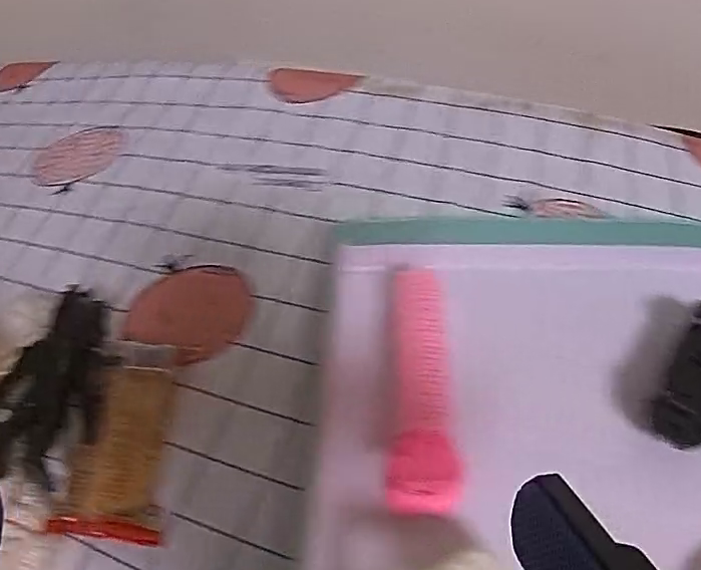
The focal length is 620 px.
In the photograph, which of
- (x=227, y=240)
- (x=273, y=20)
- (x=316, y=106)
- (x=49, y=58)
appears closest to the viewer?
(x=227, y=240)

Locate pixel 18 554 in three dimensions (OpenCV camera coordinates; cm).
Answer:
(-13.7, 11.6, 21.6)

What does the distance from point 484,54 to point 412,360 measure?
28.1 cm

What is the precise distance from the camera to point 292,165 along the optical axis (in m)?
0.374

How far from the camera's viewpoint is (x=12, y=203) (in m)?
0.381

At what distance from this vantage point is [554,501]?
0.095 metres

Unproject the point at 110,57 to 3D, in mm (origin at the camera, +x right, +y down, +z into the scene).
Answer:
(-228, -225, 542)

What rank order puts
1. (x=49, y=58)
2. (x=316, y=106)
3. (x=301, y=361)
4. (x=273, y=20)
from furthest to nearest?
(x=49, y=58) > (x=273, y=20) > (x=316, y=106) > (x=301, y=361)

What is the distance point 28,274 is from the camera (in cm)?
33.7

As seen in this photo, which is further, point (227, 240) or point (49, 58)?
point (49, 58)

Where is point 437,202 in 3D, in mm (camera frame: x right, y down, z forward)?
(50, -46, 344)

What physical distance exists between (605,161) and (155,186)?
11.11 inches

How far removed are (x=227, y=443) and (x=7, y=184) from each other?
0.276 m

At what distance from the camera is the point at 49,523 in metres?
0.228

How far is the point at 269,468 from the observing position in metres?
0.255

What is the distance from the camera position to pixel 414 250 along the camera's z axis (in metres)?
0.304

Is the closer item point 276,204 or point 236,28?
point 276,204

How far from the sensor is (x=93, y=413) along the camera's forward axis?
0.793ft

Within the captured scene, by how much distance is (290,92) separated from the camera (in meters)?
0.418

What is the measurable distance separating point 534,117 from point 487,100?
0.110ft

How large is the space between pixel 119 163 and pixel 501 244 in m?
0.256

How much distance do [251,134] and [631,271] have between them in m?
0.250

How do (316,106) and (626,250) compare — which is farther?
(316,106)
